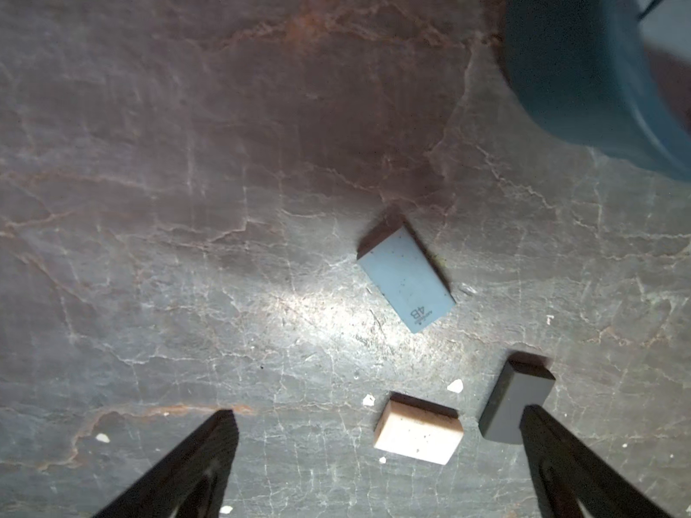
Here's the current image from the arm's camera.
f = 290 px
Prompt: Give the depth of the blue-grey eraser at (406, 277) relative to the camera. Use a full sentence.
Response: The blue-grey eraser at (406, 277) appears at a camera distance of 127 mm.

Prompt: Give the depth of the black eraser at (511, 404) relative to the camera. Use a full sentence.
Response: The black eraser at (511, 404) appears at a camera distance of 155 mm.

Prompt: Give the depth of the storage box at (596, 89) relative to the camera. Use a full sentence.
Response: The storage box at (596, 89) appears at a camera distance of 65 mm.

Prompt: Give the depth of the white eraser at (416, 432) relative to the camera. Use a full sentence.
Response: The white eraser at (416, 432) appears at a camera distance of 156 mm.

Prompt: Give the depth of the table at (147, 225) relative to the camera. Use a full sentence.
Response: The table at (147, 225) appears at a camera distance of 122 mm.

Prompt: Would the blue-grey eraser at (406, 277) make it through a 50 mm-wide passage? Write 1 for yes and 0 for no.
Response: 1

